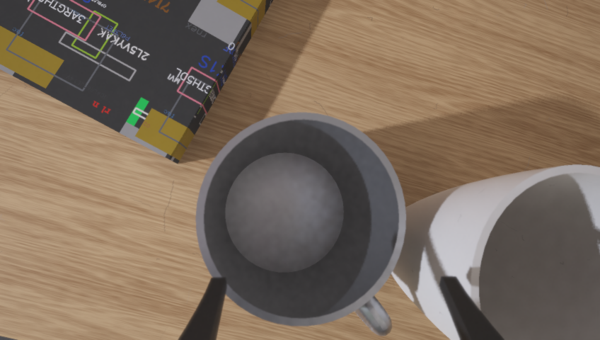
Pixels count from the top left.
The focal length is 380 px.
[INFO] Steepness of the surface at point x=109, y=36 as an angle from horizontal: 0°
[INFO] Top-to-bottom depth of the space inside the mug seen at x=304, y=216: 8.5 cm
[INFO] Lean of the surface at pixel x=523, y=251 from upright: 8°
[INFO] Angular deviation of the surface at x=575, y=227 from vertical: 5°
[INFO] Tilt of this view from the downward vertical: 9°
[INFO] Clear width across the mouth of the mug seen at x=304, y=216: 8.3 cm
